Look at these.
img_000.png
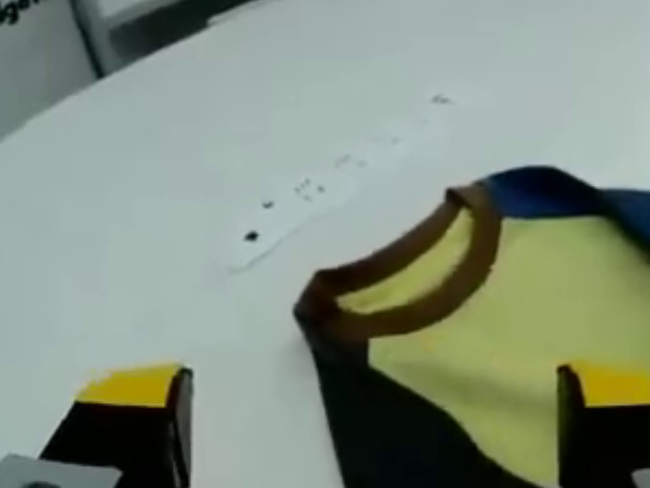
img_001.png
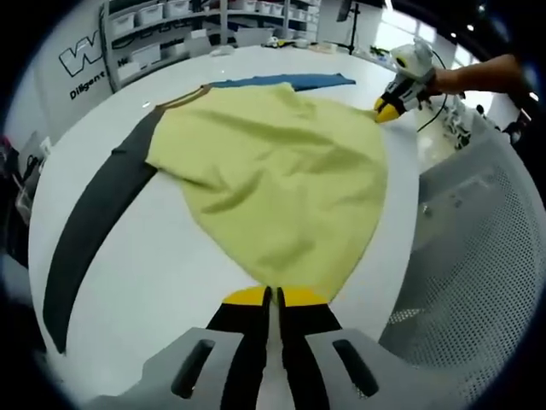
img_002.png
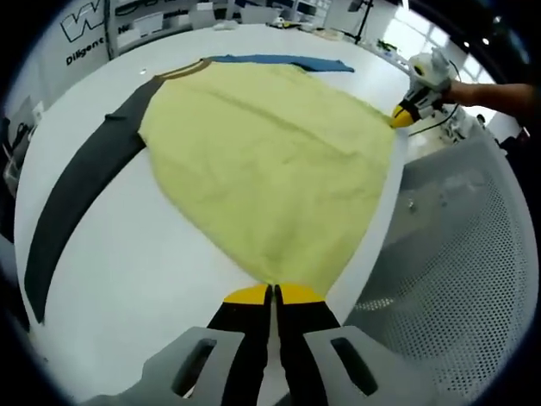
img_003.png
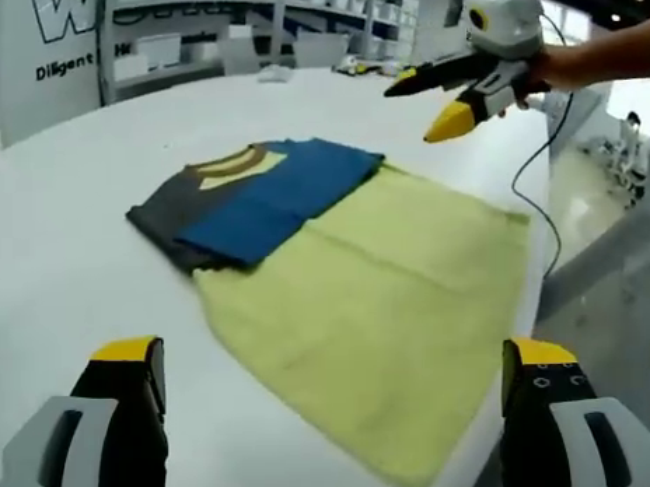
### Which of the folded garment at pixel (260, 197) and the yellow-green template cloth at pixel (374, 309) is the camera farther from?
the folded garment

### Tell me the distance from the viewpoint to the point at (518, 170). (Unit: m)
0.509 meters

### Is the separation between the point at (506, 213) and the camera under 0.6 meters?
yes

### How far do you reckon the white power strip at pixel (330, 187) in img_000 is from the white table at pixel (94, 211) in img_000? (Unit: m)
0.234 meters

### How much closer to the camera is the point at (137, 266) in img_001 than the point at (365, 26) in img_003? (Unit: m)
2.829 meters

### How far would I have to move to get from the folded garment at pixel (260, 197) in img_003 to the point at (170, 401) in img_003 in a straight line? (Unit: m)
0.244 meters

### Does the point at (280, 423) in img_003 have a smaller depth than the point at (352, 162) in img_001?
yes

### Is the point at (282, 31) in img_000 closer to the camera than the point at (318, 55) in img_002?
no

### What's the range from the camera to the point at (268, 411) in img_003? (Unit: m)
0.167 meters

